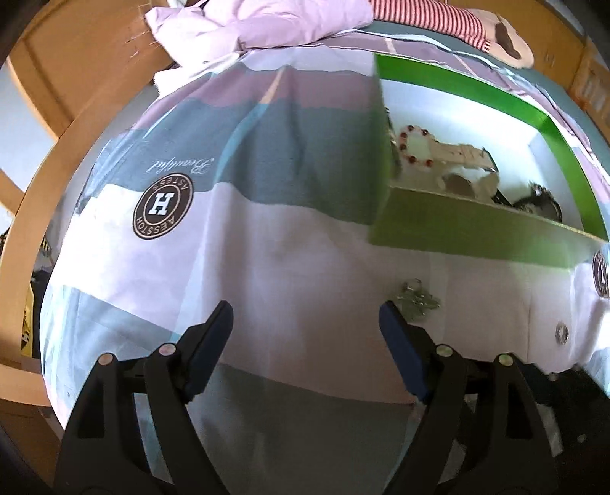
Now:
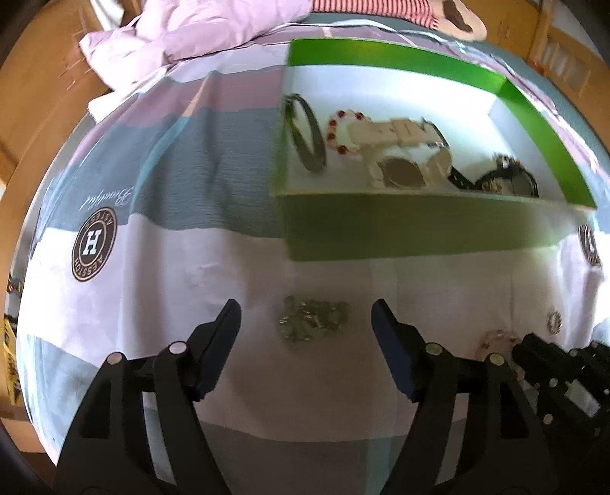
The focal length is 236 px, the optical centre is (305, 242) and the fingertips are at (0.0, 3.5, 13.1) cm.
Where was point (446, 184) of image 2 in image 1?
[490, 202]
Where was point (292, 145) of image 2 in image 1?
[390, 149]
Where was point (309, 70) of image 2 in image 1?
[382, 83]
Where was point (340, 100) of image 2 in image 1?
[406, 115]
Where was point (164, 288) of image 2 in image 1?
[248, 252]
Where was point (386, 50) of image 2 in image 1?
[449, 77]
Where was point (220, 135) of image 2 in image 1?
[302, 126]
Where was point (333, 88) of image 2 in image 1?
[399, 103]
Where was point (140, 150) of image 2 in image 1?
[218, 126]
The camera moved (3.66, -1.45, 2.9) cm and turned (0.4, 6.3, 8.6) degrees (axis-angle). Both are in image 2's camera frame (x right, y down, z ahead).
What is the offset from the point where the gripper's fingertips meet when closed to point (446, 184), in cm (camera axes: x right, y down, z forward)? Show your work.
Match in image 1: (490, 202)
Lens distortion: too large to triangulate
Estimated depth ~ 16.3 cm
Right of the camera ~ 11.5 cm
Down from the camera ~ -4.7 cm
Offset = (right, down, depth) - fingertips = (11.5, -4.7, 16.3) - (0.0, 3.5, 13.1) = (11.5, -8.2, 3.2) cm
Between the fingers? no
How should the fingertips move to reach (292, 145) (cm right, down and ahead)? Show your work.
Match in image 1: (390, 149)
Lens distortion: too large to triangulate
Estimated depth ~ 14.0 cm
Right of the camera ~ -0.8 cm
Down from the camera ~ -6.2 cm
Offset = (right, down, depth) - fingertips = (-0.8, -6.2, 14.0) - (0.0, 3.5, 13.1) = (-0.8, -9.7, 0.9) cm
Between the fingers? no
